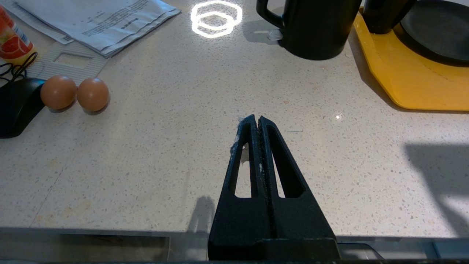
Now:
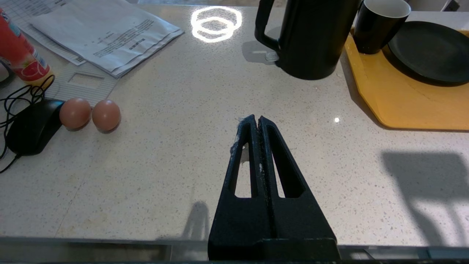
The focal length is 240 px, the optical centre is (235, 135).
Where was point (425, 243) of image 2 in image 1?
[452, 234]
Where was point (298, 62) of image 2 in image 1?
[303, 39]
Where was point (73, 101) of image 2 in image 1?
[57, 79]
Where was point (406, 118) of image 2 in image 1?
[423, 99]
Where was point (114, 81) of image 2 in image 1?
[104, 61]
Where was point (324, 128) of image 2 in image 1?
[333, 110]
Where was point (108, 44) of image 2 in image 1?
[99, 23]
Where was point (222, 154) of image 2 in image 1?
[220, 137]
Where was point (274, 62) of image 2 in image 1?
[278, 41]
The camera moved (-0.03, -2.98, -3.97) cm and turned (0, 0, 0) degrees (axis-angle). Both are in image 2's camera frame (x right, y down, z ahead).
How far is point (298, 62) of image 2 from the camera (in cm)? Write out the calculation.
In image 1: (303, 39)
Lens distortion: small
Corrected for the turn = (303, 39) rotated by (0, 0, 0) degrees = (303, 39)
Parallax in y = 39 - 62 = -23 px
Pixels from centre = 39 - 135 = -96 px
Depth = (focal length × move down - pixels from centre × move ahead) / parallax = (240 × (-2.98) - (-96) × (-3.97)) / (-23) = (-715.2 - 381.12) / (-23) = -1096.32 / (-23) = 47.7 cm
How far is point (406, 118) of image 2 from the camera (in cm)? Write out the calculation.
In image 1: (423, 99)
Lens distortion: small
Corrected for the turn = (423, 99) rotated by (0, 0, 0) degrees = (423, 99)
Parallax in y = 99 - 118 = -19 px
Pixels from centre = 99 - 135 = -36 px
Depth = (focal length × move down - pixels from centre × move ahead) / parallax = (240 × (-2.98) - (-36) × (-3.97)) / (-19) = (-715.2 - 142.92) / (-19) = -858.12 / (-19) = 45.2 cm
